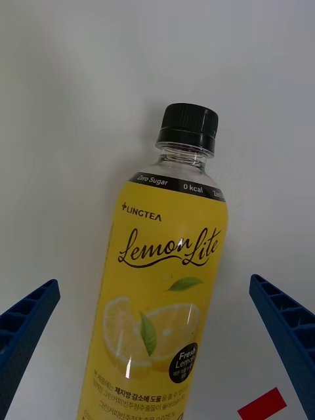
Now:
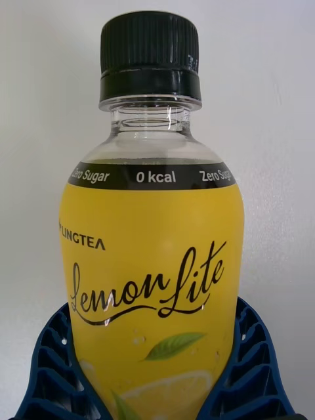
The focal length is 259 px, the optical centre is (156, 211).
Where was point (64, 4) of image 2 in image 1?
out of view
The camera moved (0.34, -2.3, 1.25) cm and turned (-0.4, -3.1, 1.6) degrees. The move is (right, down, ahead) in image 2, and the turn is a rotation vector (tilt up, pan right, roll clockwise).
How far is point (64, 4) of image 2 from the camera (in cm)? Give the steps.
Same point in image 1: out of view, so can't triangulate
Estimated depth: about 15.2 cm
